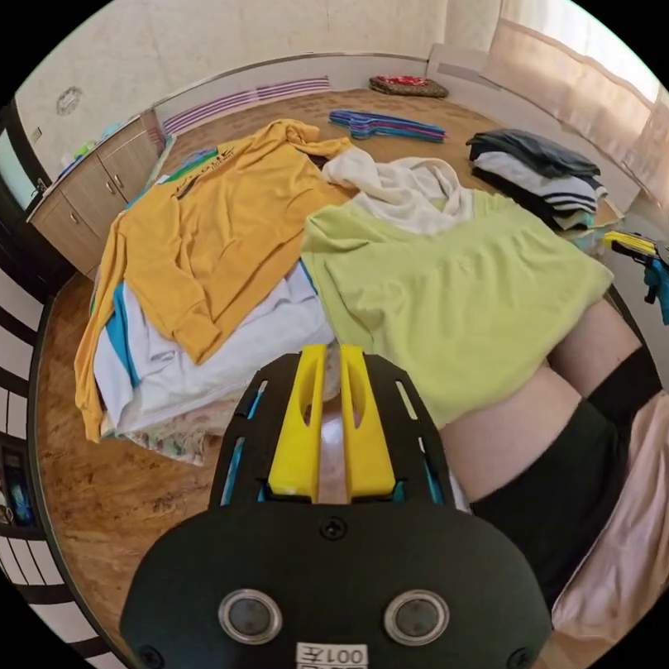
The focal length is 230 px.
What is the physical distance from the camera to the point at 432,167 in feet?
1.56

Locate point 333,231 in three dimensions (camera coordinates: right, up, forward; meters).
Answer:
(-0.002, 0.172, 0.367)

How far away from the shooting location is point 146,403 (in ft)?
1.03

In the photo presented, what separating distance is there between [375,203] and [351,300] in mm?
258

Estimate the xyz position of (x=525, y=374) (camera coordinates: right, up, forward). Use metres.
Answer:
(0.235, -0.046, 0.224)

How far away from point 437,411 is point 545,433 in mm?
137

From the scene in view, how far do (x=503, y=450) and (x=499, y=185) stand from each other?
0.73 meters

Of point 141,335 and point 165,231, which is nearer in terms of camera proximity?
point 141,335

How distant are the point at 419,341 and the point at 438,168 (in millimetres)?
495

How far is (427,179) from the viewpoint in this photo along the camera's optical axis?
476 millimetres

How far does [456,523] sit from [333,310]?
298 millimetres

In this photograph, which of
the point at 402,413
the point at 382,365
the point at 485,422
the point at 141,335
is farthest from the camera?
the point at 141,335

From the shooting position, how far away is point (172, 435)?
47.9cm

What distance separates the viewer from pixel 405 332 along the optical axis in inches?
11.82

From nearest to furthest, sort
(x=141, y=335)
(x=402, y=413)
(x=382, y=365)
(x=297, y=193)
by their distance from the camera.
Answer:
1. (x=402, y=413)
2. (x=382, y=365)
3. (x=141, y=335)
4. (x=297, y=193)

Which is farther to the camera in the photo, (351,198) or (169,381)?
(351,198)

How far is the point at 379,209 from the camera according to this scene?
0.43 metres

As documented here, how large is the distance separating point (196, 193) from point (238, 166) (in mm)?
136

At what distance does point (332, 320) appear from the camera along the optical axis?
324mm

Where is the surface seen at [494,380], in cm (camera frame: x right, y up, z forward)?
(19.6, -5.5, 24.1)

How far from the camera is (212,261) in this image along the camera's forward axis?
373mm

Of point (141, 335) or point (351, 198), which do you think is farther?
point (351, 198)

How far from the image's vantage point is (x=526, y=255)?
1.140ft
